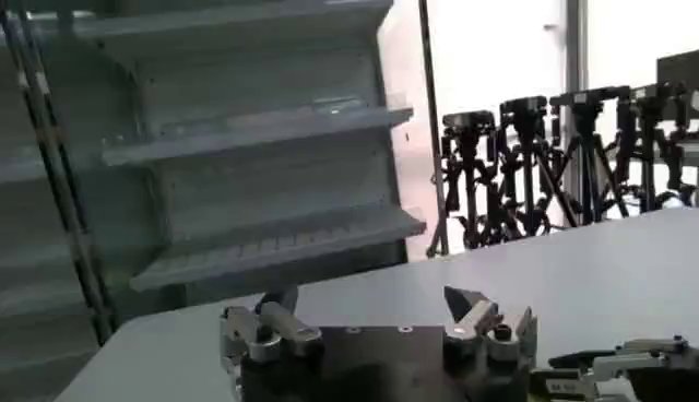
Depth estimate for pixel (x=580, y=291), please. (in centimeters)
52

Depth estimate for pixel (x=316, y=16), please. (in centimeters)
109

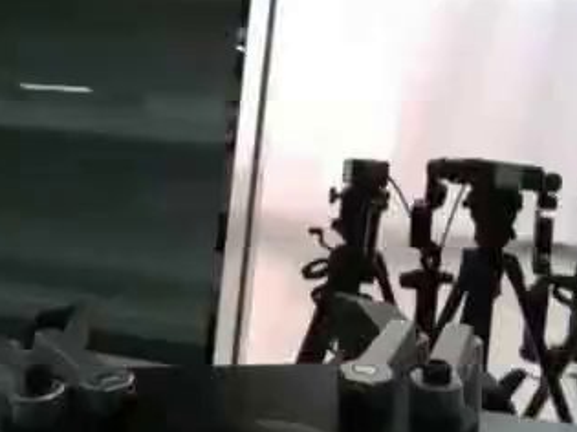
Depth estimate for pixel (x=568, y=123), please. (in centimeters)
167

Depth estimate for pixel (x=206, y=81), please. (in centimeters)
147

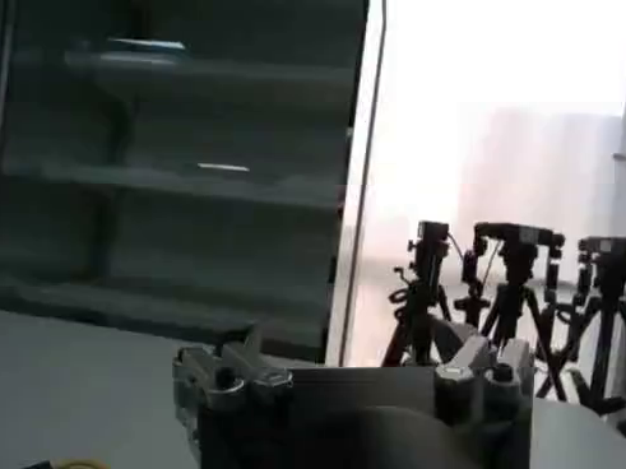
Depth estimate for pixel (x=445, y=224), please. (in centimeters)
109

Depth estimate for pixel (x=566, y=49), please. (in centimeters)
155

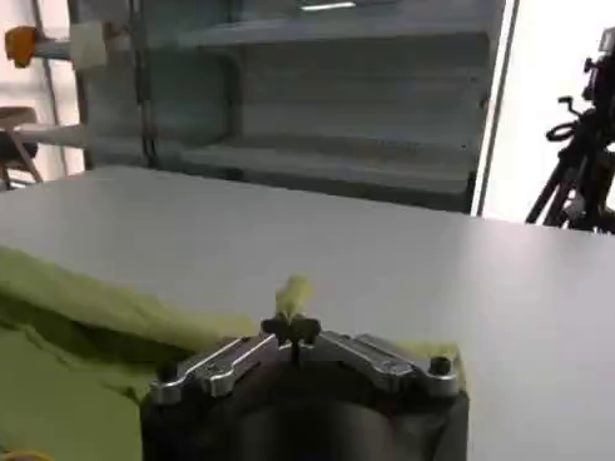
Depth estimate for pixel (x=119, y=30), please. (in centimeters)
143

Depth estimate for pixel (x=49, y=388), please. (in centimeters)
27

